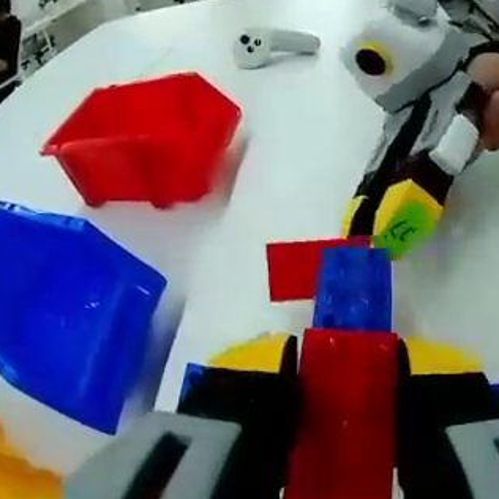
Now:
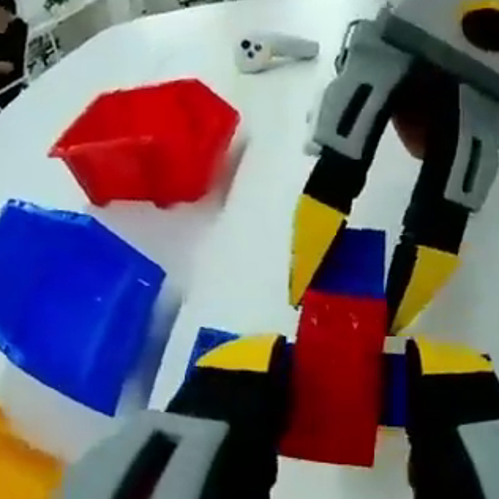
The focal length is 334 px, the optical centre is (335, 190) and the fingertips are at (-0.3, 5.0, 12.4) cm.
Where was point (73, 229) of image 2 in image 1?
[66, 234]
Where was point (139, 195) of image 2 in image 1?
[136, 195]
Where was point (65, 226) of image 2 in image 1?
[57, 230]
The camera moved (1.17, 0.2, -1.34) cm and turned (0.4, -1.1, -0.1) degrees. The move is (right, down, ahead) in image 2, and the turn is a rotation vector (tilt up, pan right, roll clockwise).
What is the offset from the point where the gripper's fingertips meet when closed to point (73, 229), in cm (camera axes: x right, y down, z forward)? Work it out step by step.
In image 1: (66, 234)
Lens distortion: too large to triangulate
Depth by eye ≈ 17.7 cm
Right of the camera ≈ -18.2 cm
Down from the camera ≈ 2.7 cm
Offset = (right, down, depth) − fingertips = (-18.2, 2.7, 17.7) − (-0.3, 5.0, 12.4) = (-17.9, -2.3, 5.3) cm
Between the fingers? no
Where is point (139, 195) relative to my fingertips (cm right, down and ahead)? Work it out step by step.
In image 1: (136, 195)
Lens distortion: too large to triangulate
Depth by eye ≈ 28.6 cm
Right of the camera ≈ -19.2 cm
Down from the camera ≈ 0.5 cm
Offset = (right, down, depth) − fingertips = (-19.2, 0.5, 28.6) − (-0.3, 5.0, 12.4) = (-18.9, -4.5, 16.2) cm
Between the fingers? no
